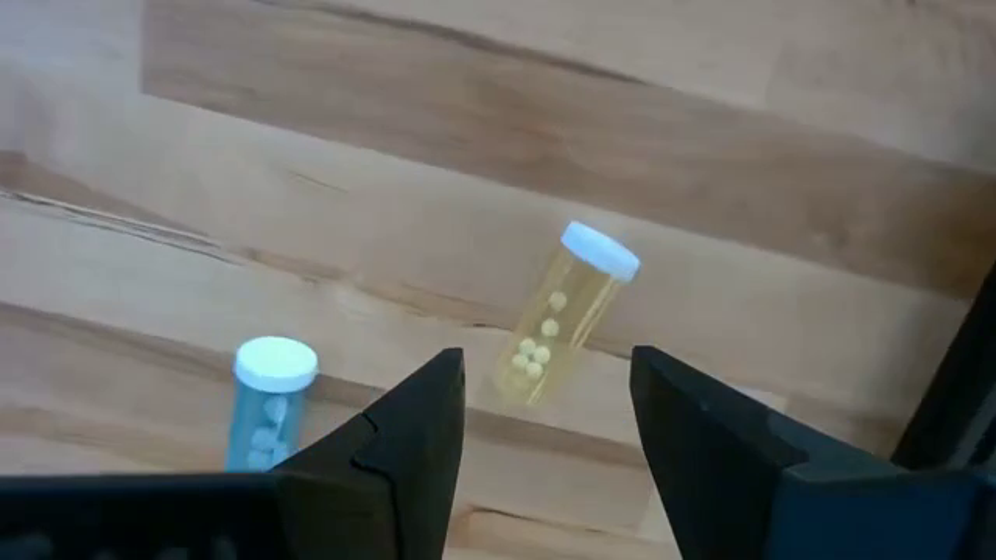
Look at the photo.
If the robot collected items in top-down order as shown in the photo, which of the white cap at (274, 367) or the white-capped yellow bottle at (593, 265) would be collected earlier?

the white-capped yellow bottle

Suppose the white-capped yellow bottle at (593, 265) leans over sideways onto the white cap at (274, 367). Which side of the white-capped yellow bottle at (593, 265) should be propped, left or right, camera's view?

left

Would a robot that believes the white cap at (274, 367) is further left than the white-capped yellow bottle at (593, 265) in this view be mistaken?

no

